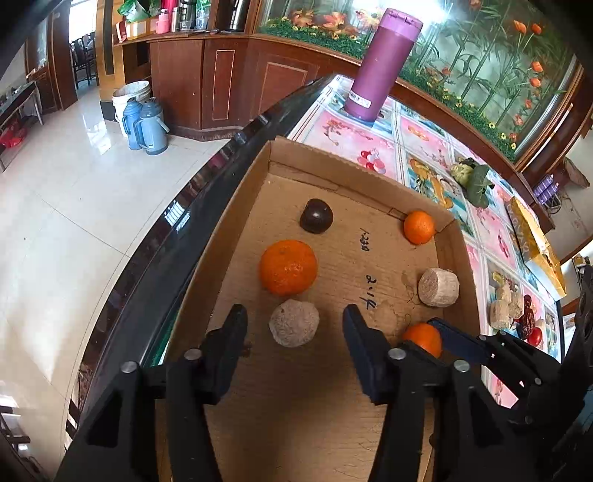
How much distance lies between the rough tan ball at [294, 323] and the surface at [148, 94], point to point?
Approximately 168.1 cm.

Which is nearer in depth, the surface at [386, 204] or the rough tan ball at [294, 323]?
The rough tan ball at [294, 323].

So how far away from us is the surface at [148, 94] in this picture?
Approximately 100.0 cm.

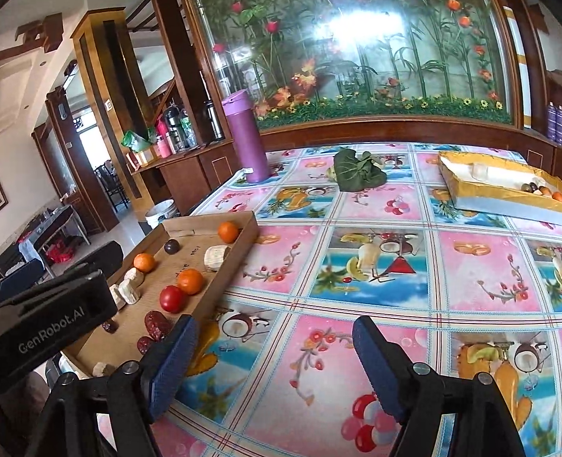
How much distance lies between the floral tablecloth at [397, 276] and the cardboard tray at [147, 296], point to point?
Approximately 31.9 cm.

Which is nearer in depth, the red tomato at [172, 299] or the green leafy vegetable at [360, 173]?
The red tomato.

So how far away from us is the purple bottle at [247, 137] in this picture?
Approximately 51.9 cm.

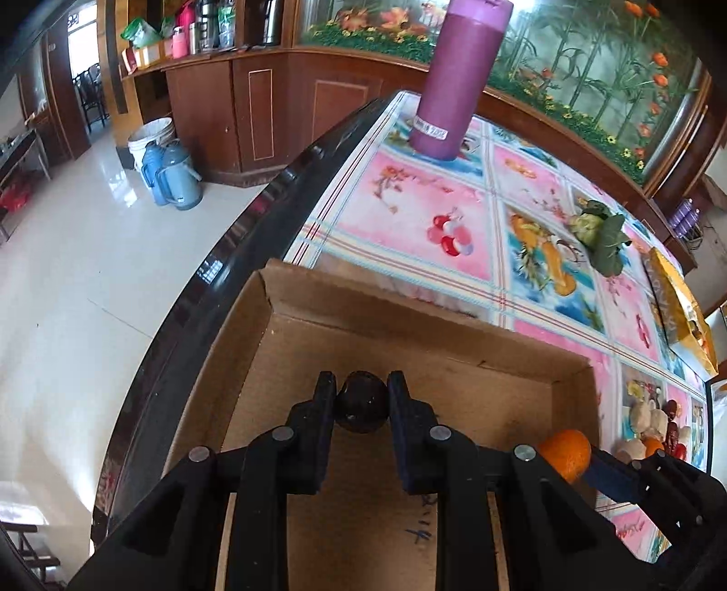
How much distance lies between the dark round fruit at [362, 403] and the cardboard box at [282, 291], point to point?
Approximately 6.9 cm.

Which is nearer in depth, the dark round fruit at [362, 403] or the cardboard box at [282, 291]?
The dark round fruit.

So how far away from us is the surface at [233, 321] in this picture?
Approximately 11.7 cm.

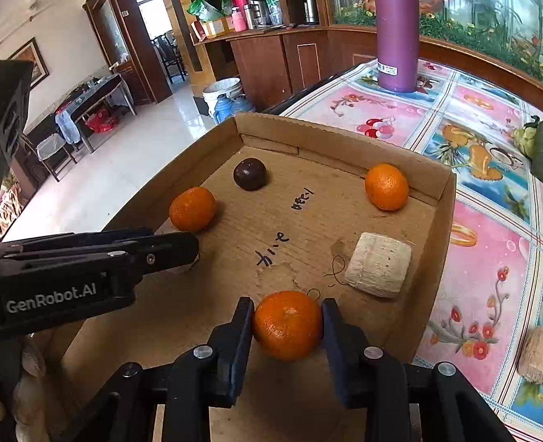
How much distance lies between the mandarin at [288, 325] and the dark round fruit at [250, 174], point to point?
Approximately 12.4 cm.

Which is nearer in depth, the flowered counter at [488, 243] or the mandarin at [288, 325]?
The mandarin.

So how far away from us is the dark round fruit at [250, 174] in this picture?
Approximately 19.1 cm.

